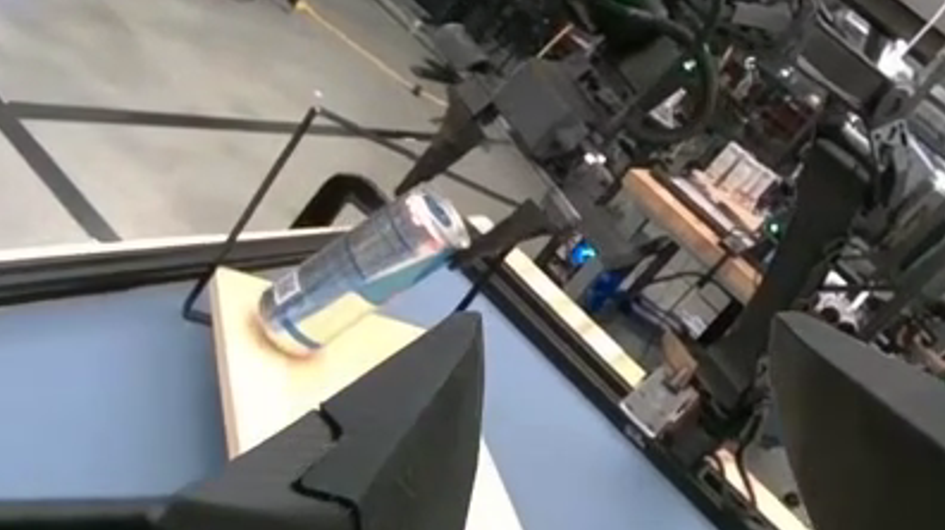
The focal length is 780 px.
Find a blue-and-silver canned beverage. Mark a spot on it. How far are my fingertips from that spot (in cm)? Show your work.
Where the fingertips would meet: pixel (626, 349), depth ~ 11.0 cm
Blue-and-silver canned beverage: pixel (409, 237), depth ~ 46.0 cm
Ahead = object depth - fingertip depth = 46.0 - 11.0 = 35.0 cm
Right of the fingertips ~ -9.6 cm
Down from the fingertips ~ -0.5 cm
Straight-line distance = sqrt(ahead**2 + right**2 + down**2) = sqrt(35.0**2 + (-9.6)**2 + (-0.5)**2) = 36.3 cm
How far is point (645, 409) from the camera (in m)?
0.824
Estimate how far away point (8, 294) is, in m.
0.428
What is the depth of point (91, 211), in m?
1.710
